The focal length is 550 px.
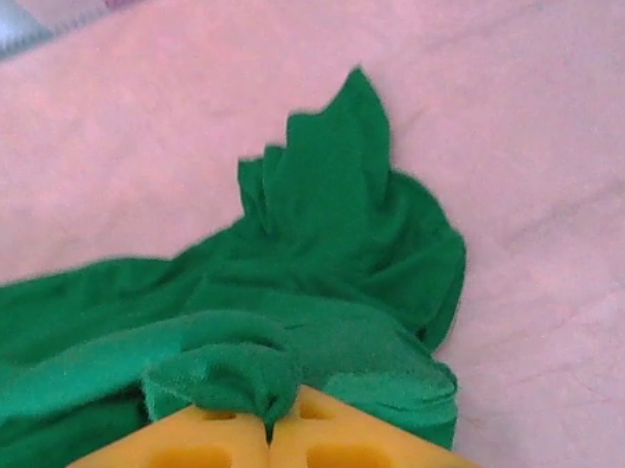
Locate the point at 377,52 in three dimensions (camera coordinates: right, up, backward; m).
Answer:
(0.055, 0.158, -0.473)

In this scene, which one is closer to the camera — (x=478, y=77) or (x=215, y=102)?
(x=478, y=77)

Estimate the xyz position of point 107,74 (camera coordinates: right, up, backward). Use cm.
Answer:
(-22.1, 17.3, -56.4)

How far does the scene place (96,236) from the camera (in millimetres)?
498

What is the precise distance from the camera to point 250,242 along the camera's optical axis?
438 millimetres

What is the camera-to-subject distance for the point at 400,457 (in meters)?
0.069

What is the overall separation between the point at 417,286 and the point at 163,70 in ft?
1.119

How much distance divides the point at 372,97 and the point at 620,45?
18.2cm

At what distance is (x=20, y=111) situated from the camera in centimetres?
58.7

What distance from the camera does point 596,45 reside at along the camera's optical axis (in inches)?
16.53

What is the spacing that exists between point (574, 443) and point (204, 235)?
302 millimetres

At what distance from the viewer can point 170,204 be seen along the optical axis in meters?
0.486

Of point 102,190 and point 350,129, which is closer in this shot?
point 350,129

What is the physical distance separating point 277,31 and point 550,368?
366 millimetres

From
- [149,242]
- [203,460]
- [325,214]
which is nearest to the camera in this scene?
[203,460]

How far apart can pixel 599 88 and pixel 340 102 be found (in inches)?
7.42

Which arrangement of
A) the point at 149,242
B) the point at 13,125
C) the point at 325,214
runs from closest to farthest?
the point at 325,214, the point at 149,242, the point at 13,125

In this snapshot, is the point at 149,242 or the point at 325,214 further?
the point at 149,242

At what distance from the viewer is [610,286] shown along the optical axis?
0.368 metres

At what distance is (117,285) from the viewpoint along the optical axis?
1.477 ft

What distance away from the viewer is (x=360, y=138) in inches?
16.93

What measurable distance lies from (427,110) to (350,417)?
0.394 m

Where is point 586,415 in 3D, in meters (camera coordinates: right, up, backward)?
(0.165, -0.110, -0.350)
